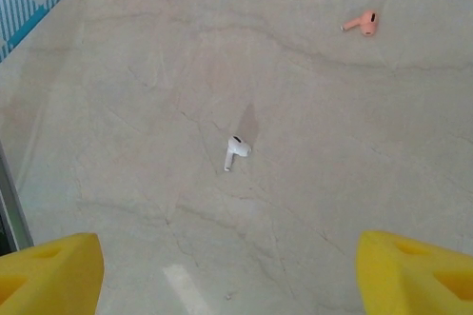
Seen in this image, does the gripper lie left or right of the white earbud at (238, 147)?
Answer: left
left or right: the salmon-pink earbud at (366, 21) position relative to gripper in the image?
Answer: right
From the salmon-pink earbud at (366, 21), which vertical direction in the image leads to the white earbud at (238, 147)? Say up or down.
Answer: down
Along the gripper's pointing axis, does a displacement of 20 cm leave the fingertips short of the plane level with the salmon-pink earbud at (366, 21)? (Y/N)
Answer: Y
